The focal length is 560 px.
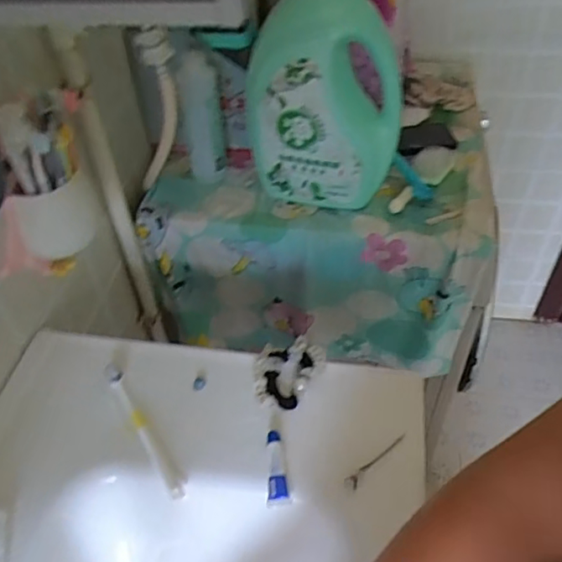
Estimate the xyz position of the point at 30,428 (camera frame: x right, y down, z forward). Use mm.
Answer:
(-270, 159, 599)

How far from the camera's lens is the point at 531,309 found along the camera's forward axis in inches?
69.07

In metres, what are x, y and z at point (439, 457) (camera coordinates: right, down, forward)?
(0.418, 0.465, 1.463)

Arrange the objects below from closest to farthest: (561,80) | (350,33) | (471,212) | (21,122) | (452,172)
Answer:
(21,122) → (350,33) → (471,212) → (452,172) → (561,80)

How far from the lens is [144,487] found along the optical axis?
569 mm

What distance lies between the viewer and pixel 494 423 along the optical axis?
1506mm

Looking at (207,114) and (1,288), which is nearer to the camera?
(1,288)

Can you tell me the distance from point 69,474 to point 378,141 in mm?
585

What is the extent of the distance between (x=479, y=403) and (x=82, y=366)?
48.22 inches

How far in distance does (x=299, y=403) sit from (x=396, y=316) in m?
0.393

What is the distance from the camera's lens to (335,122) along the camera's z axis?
2.565 ft

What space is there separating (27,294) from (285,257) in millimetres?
384

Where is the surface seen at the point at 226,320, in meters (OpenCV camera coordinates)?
(-0.100, 0.071, 1.016)

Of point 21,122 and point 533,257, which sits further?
point 533,257

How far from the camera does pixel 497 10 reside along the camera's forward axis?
1.127 m

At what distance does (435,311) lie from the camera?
90.6 centimetres

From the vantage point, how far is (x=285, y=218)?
91.6cm

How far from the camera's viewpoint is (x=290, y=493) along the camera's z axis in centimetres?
55.2

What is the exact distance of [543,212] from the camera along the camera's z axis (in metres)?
1.488

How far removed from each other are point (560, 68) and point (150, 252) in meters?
0.965

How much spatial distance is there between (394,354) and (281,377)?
42.8 cm

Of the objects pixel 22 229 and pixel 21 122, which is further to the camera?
pixel 22 229

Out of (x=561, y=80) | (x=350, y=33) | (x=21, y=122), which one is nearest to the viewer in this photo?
(x=21, y=122)
